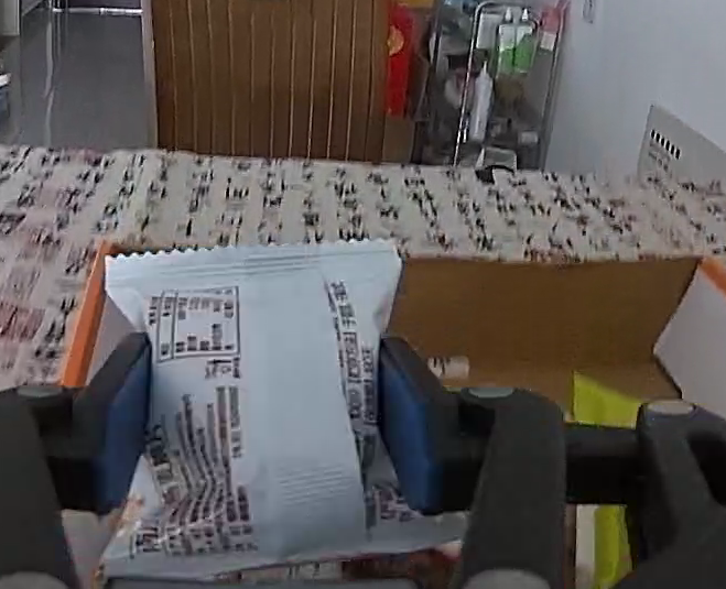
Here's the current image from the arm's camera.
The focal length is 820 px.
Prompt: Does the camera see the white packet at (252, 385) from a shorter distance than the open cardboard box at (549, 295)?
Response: Yes.

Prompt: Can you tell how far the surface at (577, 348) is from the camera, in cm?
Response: The depth is 45.1 centimeters.

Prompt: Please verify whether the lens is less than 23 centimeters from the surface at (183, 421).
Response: Yes.

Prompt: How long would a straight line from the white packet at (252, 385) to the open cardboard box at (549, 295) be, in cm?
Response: It's about 32.2 centimeters.

